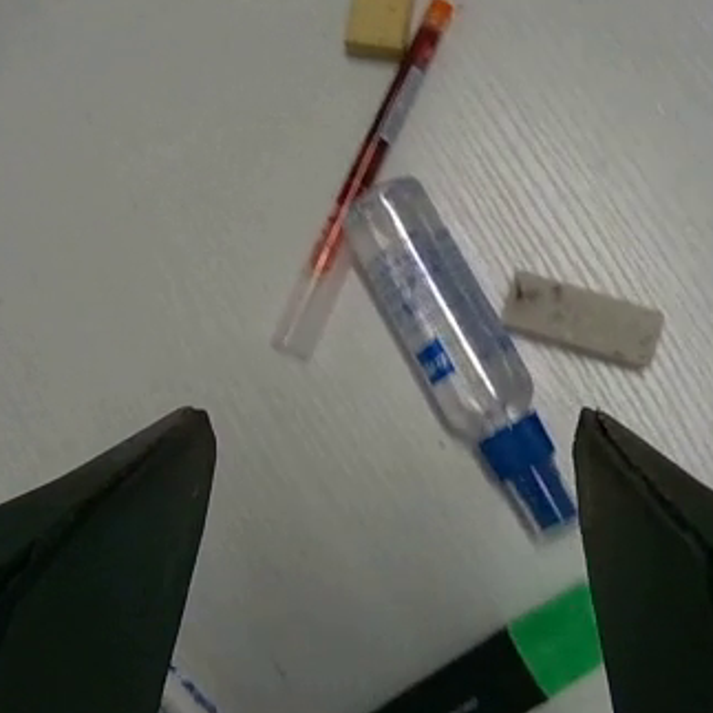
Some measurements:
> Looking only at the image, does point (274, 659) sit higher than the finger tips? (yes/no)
no
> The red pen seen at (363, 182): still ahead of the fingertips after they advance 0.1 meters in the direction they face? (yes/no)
yes
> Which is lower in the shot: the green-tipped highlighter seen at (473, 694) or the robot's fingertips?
the green-tipped highlighter seen at (473, 694)
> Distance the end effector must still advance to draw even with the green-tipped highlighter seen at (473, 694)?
0.6 centimeters
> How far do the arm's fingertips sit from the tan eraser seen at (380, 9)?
21.7 centimeters
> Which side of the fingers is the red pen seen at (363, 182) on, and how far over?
left by 1.9 centimeters
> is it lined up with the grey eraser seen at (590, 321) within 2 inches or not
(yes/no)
no
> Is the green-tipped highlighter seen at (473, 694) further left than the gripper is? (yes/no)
no
